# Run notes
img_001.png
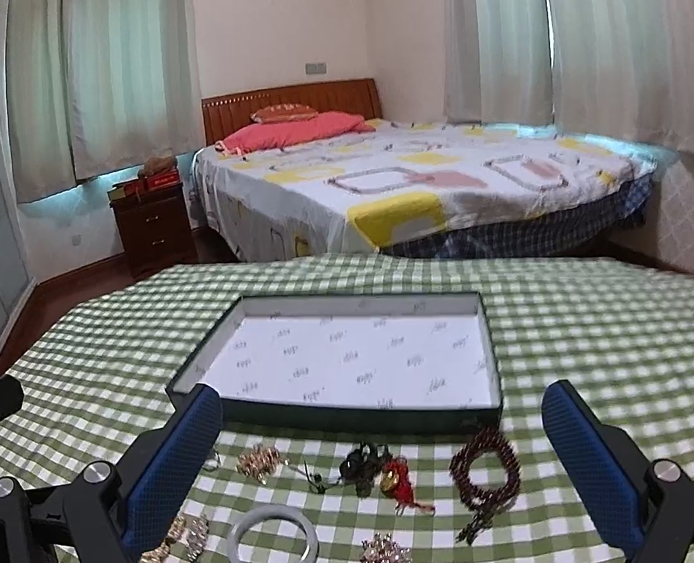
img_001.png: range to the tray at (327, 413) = 34 cm.
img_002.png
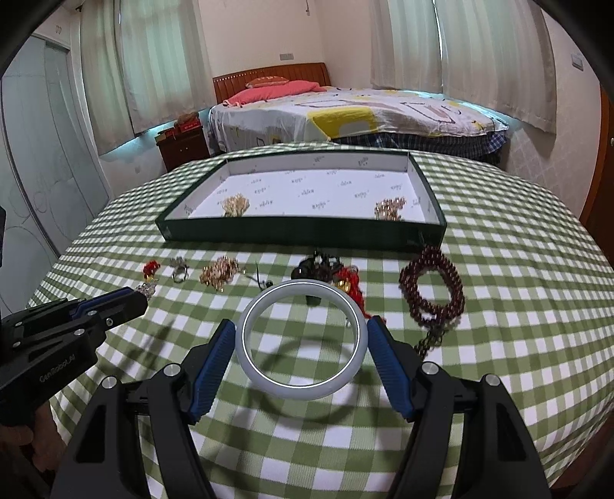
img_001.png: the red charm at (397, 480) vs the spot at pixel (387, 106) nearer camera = The red charm at (397, 480).
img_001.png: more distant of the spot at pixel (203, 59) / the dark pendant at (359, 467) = The spot at pixel (203, 59).
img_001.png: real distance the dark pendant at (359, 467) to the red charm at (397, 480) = 3 cm.
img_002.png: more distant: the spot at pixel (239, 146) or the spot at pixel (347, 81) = The spot at pixel (347, 81).
